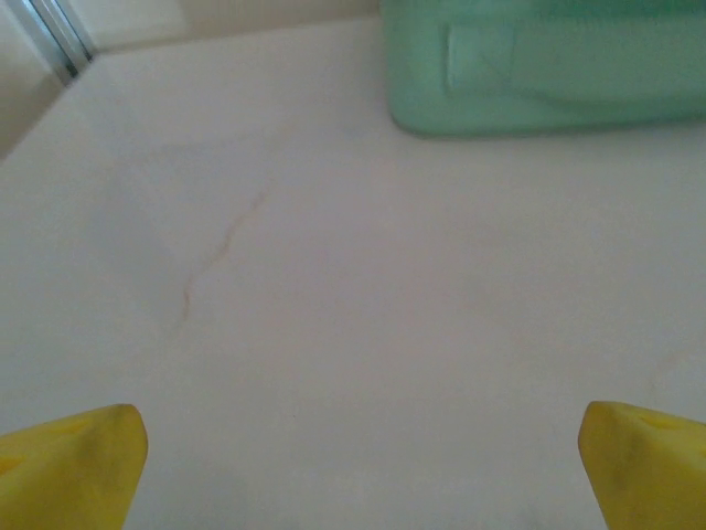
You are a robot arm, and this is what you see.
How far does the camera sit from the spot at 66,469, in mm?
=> It's about 71 mm away.
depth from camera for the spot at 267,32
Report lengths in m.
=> The spot at 267,32 sits about 0.390 m away.
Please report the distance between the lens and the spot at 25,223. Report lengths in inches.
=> I'd say 10.1 in.
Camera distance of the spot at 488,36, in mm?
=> Depth: 204 mm.
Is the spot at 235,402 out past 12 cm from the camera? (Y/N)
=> Y
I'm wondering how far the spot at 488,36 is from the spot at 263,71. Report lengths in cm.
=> I'd say 19.6 cm.
